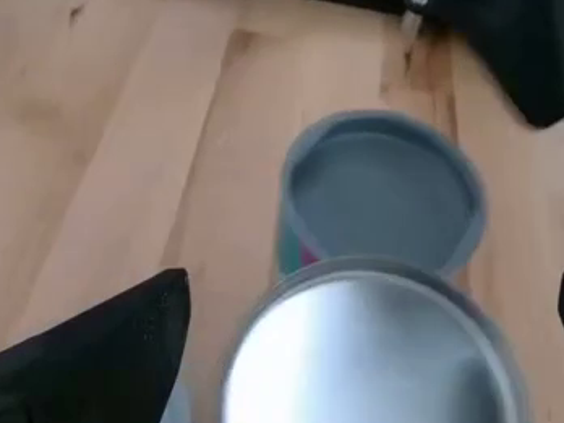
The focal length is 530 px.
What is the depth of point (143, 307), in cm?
8.4
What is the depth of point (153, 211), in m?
0.237
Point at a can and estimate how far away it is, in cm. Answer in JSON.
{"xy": [381, 195], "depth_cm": 16.7}
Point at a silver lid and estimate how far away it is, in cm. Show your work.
Location: (375, 386)
Endpoints: (227, 372), (517, 372)
Span in pixels = 517 - 227 = 290 px
Actual span ≈ 6.4 cm
Depth = focal length · actual span / span in pixels = 530 · 6.4 / 290 = 11.7 cm
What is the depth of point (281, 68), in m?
0.304
